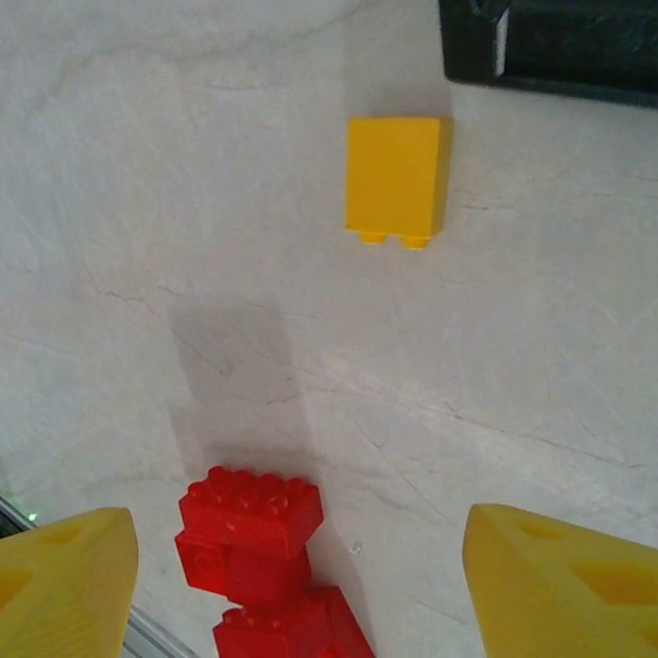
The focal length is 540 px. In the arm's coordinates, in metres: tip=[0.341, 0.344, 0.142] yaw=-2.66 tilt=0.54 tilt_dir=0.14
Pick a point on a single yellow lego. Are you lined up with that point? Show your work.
Single yellow lego: pixel (396, 176)
Spot straight below the gripper: (464, 338)
Offset right in the image ≈ -0.021 m
Offset up in the image ≈ 0.059 m
Image right, in the arm's axes = (cos(yaw), sin(yaw)) = (cos(-2.66), sin(-2.66)) = (-0.886, -0.463)
Image up, in the arm's axes = (-sin(yaw), cos(yaw)) = (0.463, -0.886)
Move = offset right · image right + offset up · image up = -0.021 · (-0.886, -0.463) + 0.059 · (0.463, -0.886) = (0.046, -0.043) m
Goal = tip + move = (0.341, 0.344) + (0.046, -0.043) = (0.387, 0.301) m
Length of the move = √(0.046² + (-0.043)²) = 0.063 m
Lined up (within 0.02 m)? 0.063 ≥ 0.02, so no
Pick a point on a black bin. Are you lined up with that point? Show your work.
Black bin: pixel (598, 55)
Spot straight below the gripper: (464, 338)
Offset right in the image ≈ 0.034 m
Offset up in the image ≈ 0.085 m
Image right, in the arm's axes = (cos(yaw), sin(yaw)) = (cos(-2.66), sin(-2.66)) = (-0.886, -0.463)
Image up, in the arm's axes = (-sin(yaw), cos(yaw)) = (0.463, -0.886)
Move = offset right · image right + offset up · image up = 0.034 · (-0.886, -0.463) + 0.085 · (0.463, -0.886) = (0.009, -0.091) m
Goal = tip + move = (0.341, 0.344) + (0.009, -0.091) = (0.350, 0.253) m
Length of the move = √(0.009² + (-0.091)²) = 0.091 m
Lined up (within 0.02 m)? 0.091 ≥ 0.02, so no
